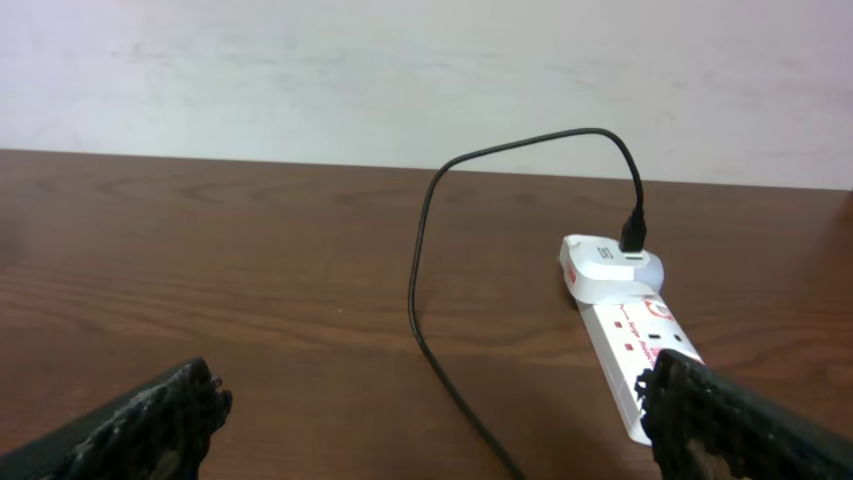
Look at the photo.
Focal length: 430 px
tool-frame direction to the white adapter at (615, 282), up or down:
down
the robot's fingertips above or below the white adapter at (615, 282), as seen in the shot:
below
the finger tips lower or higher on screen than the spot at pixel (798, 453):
higher
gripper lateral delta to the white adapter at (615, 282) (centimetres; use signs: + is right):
14.3
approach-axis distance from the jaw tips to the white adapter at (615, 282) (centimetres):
21.0
